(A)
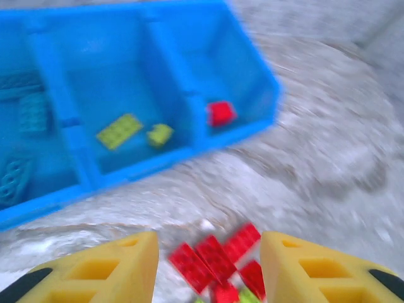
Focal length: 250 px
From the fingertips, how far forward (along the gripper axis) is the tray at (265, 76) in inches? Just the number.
13.8
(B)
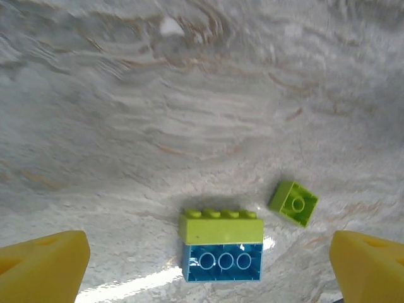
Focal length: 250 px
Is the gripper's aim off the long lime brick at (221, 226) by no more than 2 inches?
nope
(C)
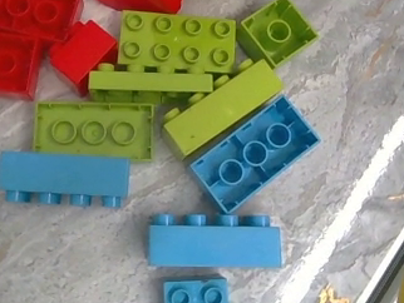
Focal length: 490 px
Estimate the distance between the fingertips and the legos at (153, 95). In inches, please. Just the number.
7.2
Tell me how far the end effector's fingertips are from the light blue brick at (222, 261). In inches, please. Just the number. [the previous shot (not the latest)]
4.9
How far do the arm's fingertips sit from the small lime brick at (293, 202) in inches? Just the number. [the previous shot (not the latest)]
6.3
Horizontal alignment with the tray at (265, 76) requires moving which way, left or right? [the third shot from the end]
right
